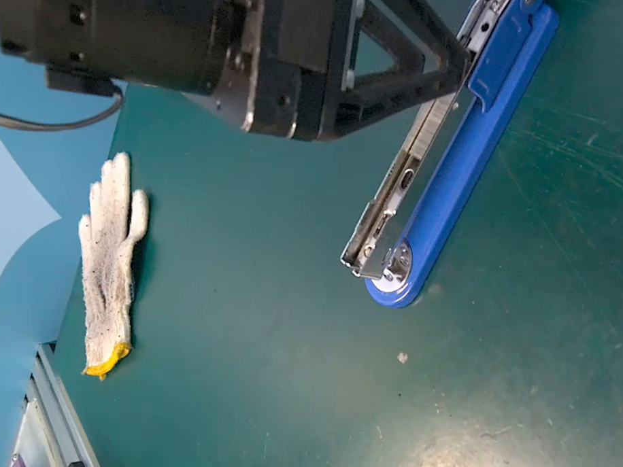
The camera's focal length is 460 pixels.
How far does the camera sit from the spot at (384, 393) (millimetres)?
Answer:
230 mm.
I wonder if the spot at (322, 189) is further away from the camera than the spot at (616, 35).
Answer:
Yes.
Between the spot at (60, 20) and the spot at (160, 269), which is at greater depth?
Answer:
The spot at (160, 269).
